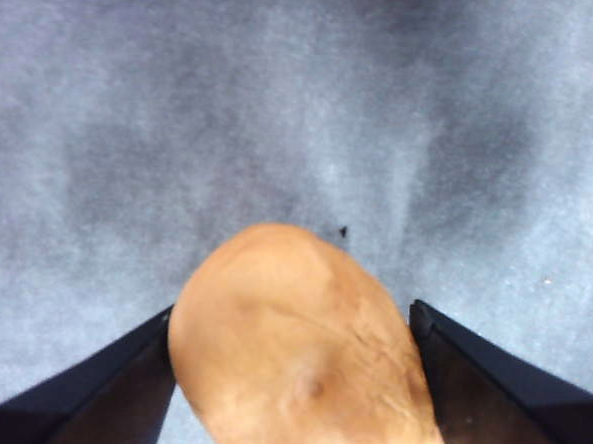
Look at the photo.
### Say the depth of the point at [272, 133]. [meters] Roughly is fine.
0.14m

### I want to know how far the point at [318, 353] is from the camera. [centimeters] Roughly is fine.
9cm

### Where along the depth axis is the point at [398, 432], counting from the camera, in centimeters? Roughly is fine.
9cm

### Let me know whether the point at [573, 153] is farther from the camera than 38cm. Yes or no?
no

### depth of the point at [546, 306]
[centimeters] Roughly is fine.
17cm

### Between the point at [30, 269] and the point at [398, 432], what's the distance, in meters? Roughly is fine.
0.12m

